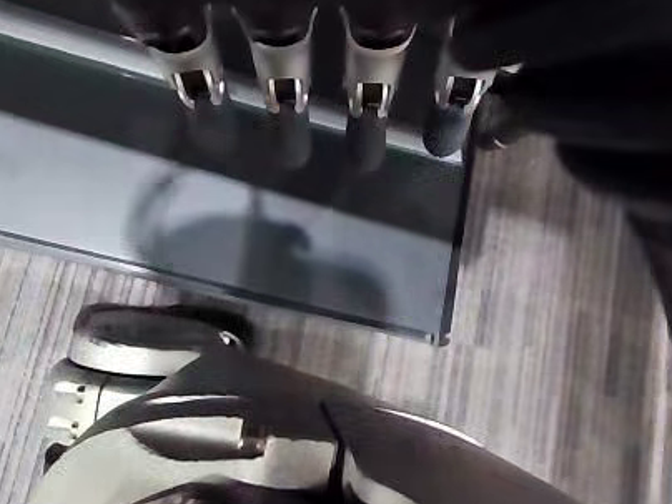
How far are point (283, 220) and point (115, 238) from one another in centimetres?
15.7

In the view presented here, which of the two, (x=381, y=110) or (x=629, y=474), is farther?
(x=629, y=474)

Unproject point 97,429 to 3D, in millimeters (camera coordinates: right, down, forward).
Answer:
(-72, 54, 152)

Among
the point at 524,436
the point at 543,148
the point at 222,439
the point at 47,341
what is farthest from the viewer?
the point at 543,148

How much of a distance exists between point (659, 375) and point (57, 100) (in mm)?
955

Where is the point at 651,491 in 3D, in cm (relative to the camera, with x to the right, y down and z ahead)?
(52.0, 39.4, 80.0)

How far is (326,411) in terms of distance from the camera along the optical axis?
0.460 feet

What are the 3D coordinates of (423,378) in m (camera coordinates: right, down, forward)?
(0.122, 0.175, 0.688)

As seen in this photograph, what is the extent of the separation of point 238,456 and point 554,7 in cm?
11.4

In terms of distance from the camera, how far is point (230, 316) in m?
0.609

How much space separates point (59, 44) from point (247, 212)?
0.709 feet

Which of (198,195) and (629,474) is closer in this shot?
(198,195)

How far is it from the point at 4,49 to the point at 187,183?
18.2 centimetres

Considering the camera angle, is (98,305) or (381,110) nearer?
(381,110)

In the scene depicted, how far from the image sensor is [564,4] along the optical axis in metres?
0.061

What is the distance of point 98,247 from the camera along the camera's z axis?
454 mm

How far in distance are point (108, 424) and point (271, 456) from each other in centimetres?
5.6

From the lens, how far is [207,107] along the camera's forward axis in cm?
13.5

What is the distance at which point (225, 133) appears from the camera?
0.145 metres

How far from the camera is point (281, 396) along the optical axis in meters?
0.149

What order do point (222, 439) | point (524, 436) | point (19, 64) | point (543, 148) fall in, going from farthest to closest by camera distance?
point (543, 148), point (524, 436), point (19, 64), point (222, 439)

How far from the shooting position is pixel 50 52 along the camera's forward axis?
45.8 centimetres

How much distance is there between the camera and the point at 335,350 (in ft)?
2.134
